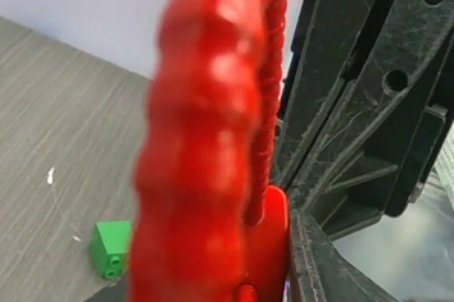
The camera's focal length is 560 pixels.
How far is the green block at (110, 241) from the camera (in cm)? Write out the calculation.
Physical size ≈ 5.1 cm
Edge pixels: (103, 278), (114, 221)
Apparent size = √((114 - 103)² + (278 - 221)²) = 58 px
Depth = focal length · physical size / apparent size = 560 · 5.1 / 58 = 49.2 cm
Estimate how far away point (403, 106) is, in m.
0.208
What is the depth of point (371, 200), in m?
0.226
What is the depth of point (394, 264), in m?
0.698
